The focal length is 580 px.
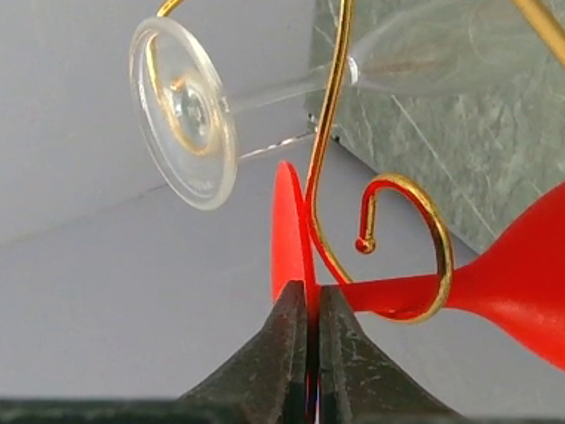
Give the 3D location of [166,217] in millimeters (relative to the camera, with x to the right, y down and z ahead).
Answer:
(-127, 6, 651)

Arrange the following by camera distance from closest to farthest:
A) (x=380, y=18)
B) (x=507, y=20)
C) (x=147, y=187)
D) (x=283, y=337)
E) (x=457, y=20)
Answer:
(x=283, y=337) < (x=507, y=20) < (x=457, y=20) < (x=380, y=18) < (x=147, y=187)

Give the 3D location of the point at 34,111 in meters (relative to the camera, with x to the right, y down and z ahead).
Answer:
(-0.229, -0.093, 0.554)

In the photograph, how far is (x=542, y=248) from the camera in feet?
0.510

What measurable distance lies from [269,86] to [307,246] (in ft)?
1.923

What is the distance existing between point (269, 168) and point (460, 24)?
0.998 ft

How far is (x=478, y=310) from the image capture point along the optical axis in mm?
162

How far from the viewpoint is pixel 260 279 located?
1.931 feet

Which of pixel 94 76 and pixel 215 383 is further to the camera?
pixel 94 76

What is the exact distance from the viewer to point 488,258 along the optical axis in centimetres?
16.3

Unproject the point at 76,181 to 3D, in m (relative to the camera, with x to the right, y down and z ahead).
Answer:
(-0.214, -0.032, 0.621)

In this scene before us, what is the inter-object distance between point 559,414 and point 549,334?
0.395 metres

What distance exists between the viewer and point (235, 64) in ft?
2.166

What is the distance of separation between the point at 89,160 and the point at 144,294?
0.514 feet

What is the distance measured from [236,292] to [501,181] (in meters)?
0.276

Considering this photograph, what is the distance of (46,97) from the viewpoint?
1.815 ft

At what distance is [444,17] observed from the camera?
1.717 feet

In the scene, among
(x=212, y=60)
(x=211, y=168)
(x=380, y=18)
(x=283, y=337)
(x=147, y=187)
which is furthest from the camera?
(x=147, y=187)

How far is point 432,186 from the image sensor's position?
61.1 cm

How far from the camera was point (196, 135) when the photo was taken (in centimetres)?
21.6

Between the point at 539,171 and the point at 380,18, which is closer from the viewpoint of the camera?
the point at 539,171

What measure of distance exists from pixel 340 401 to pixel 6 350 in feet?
1.672
